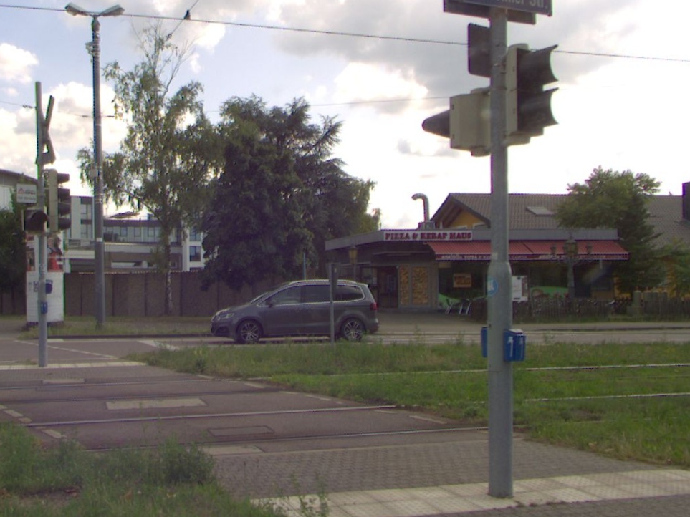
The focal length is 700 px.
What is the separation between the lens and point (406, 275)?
37164mm

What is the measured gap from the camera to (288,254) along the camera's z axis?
31238 mm

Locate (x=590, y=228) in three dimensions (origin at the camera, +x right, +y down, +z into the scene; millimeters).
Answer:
(12363, -1489, 39650)

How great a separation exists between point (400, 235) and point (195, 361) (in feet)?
76.8

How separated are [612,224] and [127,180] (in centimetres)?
2380

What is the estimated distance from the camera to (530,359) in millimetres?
5103

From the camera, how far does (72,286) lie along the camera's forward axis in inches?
1470

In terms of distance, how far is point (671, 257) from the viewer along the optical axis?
3603cm

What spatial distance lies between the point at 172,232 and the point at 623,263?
73.1ft

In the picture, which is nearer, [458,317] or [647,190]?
[458,317]

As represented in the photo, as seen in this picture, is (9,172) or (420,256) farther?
(9,172)

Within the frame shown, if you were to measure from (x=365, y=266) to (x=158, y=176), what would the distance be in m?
12.5

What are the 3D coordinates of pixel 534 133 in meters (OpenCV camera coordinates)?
(1.20, -0.78, 4.94)

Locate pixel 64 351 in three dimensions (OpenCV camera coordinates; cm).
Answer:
(-663, 213, 1582)

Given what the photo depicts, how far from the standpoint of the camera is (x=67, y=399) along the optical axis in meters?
9.05

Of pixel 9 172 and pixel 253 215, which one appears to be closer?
pixel 253 215

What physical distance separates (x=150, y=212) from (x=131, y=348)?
17.0 m

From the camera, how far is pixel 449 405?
29.8 ft

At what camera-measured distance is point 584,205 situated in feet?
131

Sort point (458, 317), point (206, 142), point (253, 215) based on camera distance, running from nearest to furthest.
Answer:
point (253, 215) < point (206, 142) < point (458, 317)

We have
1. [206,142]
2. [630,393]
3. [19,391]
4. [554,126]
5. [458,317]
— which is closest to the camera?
[554,126]

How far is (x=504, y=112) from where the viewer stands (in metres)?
5.19

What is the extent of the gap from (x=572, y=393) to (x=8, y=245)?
1239 inches
